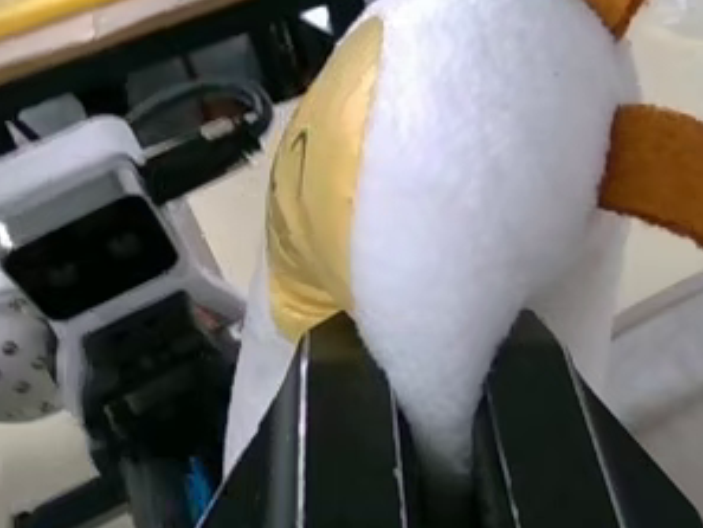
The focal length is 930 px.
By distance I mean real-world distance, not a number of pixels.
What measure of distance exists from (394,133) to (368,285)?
0.01 meters

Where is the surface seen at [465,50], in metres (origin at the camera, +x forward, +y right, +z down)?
(0.081, 0.010, -0.018)

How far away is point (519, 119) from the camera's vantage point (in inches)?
3.04

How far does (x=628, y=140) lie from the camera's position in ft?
0.27

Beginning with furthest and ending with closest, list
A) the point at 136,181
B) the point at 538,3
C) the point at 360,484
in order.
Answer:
1. the point at 136,181
2. the point at 538,3
3. the point at 360,484

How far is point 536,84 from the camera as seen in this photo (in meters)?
0.08

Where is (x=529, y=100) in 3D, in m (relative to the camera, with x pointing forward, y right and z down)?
(0.078, 0.015, -0.014)

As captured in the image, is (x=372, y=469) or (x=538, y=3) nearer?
(x=372, y=469)

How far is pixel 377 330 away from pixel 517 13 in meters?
0.03

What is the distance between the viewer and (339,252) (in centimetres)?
8.1

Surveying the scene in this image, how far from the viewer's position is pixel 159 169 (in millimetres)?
265

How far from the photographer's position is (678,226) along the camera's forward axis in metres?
0.08

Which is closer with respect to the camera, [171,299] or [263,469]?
[263,469]

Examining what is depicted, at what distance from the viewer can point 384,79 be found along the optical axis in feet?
0.27

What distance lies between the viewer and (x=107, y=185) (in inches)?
9.72

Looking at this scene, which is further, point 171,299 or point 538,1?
point 171,299

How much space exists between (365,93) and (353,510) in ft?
0.13

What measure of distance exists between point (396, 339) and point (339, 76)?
0.03m

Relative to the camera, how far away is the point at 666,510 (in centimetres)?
6.5

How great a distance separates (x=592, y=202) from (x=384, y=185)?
1.8cm

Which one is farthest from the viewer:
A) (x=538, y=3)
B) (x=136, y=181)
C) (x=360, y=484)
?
(x=136, y=181)

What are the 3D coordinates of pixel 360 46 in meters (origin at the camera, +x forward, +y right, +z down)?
(0.090, 0.001, -0.021)

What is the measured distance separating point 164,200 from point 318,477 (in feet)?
0.69
